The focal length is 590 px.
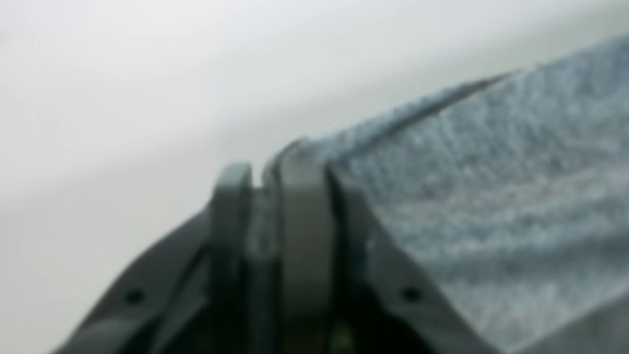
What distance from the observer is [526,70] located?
0.182 m

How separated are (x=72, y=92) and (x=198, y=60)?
53 millimetres

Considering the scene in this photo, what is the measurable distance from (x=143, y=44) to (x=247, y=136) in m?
0.054

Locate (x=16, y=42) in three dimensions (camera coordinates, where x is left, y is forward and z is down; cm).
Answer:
(11.8, 23.4, -5.3)

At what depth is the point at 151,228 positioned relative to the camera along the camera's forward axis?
0.214 metres

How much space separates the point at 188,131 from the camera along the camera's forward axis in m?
0.214

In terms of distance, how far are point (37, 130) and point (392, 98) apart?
0.449ft

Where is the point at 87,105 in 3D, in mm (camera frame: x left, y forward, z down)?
(86, 225, -27)

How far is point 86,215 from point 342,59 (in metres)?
0.111

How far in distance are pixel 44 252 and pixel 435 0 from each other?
0.554ft

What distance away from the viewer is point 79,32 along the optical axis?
22.8cm

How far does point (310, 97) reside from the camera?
0.669ft

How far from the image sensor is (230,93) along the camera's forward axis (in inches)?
8.31

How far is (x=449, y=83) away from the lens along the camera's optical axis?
190 millimetres

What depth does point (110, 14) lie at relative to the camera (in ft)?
0.739

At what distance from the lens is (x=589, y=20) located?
0.615ft

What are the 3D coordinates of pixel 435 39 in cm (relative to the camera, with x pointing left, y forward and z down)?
(-3.8, 19.6, -4.3)
